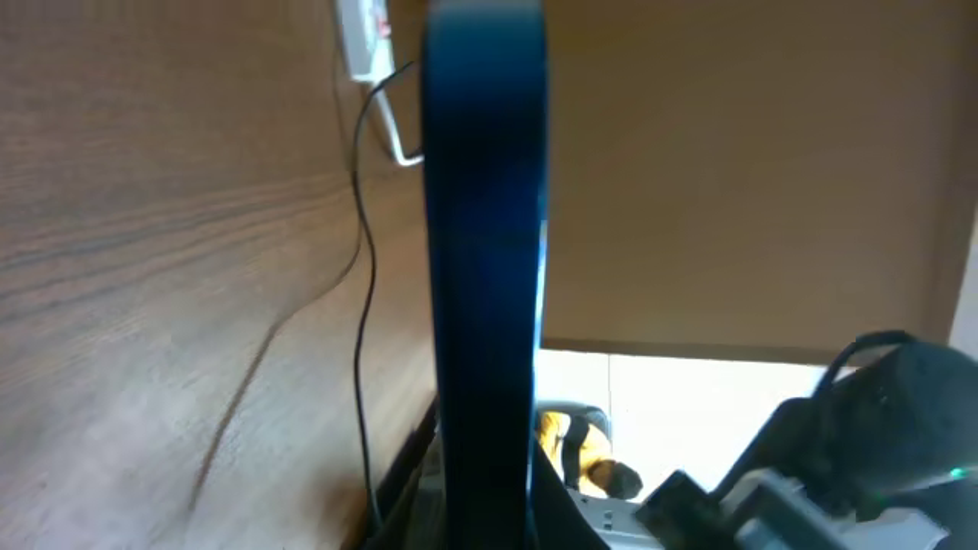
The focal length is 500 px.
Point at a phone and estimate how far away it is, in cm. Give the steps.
Position in the image: (488, 229)
Edge pixels: (431, 275), (538, 275)
Apparent span = 538 - 431 = 107 px
Real span: about 1.1 cm
Distance from the camera = focal length * real span / apparent span = 500 * 1.1 / 107 = 5.1 cm
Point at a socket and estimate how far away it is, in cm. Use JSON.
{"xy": [364, 37], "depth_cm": 46.3}
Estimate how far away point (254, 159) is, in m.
0.349
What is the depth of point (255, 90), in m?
0.350
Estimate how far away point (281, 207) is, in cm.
37.8
